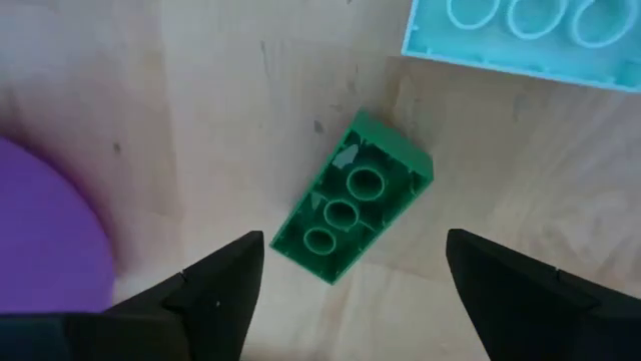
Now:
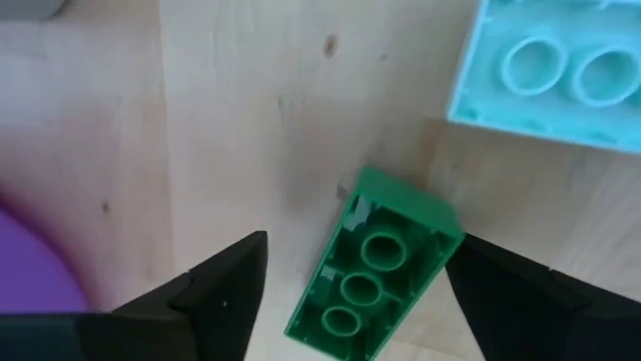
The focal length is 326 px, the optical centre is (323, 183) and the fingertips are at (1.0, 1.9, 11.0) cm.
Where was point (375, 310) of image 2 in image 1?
[350, 233]
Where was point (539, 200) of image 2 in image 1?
[489, 130]
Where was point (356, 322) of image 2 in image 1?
[332, 242]
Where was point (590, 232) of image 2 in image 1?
[534, 160]
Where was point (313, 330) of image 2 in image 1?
[295, 246]
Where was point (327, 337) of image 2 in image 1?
[306, 253]
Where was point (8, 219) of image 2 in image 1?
[27, 154]
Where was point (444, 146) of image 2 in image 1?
[406, 83]
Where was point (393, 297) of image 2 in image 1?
[366, 224]
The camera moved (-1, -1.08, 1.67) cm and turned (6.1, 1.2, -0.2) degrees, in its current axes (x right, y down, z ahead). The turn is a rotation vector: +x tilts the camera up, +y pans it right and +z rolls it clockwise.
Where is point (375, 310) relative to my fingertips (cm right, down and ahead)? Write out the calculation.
Match in image 1: (350, 233)
Lens distortion: small
With the camera's turn undone = (350, 233) rotated by (-6.1, -1.2, 0.2) degrees = (343, 269)
Shift in y = 269 - 310 = -41 px
Pixels from centre = 269 - 183 = 86 px
Depth = (focal length * move down - pixels from centre * move ahead) / shift = (326 * (-1.08) - 86 * 1.67) / (-41) = (-352.08 - 143.62) / (-41) = -495.7 / (-41) = 12.1 cm
Right of the camera = (x - centre x) * depth / focal length = (375 - 323) * 12.1 / 326 = 1.9 cm
Down from the camera = (y - centre y) * depth / focal length = (310 - 183) * 12.1 / 326 = 4.7 cm
From the fingertips = (right, down, depth) - fingertips = (1.9, 4.7, 12.1) - (1.0, 1.9, 11.0) = (0.9, 2.8, 1.1) cm
Between the fingers? no
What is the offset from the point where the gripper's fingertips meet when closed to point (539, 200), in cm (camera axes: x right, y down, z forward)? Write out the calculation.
Match in image 1: (489, 130)
Lens distortion: small
With the camera's turn undone = (489, 130) rotated by (-6.1, -1.2, 0.2) degrees = (479, 166)
Shift in x = 479 - 539 = -60 px
Pixels from centre = 479 - 323 = 156 px
Depth = (focal length * move right - pixels from centre * move ahead) / shift = (326 * (-1) - 156 * 1.67) / (-60) = (-326 - 260.52) / (-60) = -586.52 / (-60) = 9.8 cm
Right of the camera = (x - centre x) * depth / focal length = (539 - 323) * 9.8 / 326 = 6.5 cm
Down from the camera = (y - centre y) * depth / focal length = (200 - 183) * 9.8 / 326 = 0.5 cm
From the fingertips = (right, down, depth) - fingertips = (6.5, 0.5, 9.8) - (1.0, 1.9, 11.0) = (5.5, -1.4, -1.2) cm
Between the fingers? no
